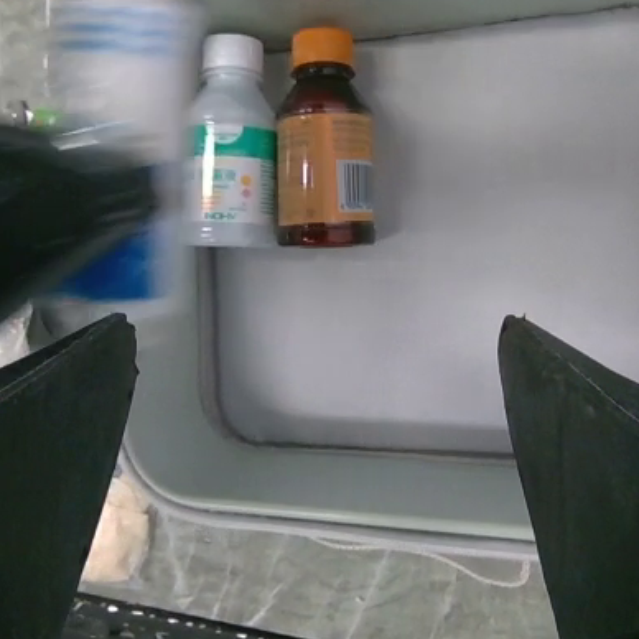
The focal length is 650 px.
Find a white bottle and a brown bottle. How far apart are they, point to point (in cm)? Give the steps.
White bottle: at (229, 193), depth ≈ 29.5 cm
Brown bottle: at (323, 119), depth ≈ 28.3 cm
Difference in the image plane ≈ 5.3 cm
Depth difference = 29.5 − 28.3 = 1.2 cm
Total distance = √(difference in the image plane² + depth difference²) = √(5.3² + 1.2²) = 5.4 cm
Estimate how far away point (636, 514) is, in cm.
7.8
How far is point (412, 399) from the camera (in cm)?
31.3
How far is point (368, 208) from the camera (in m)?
0.290
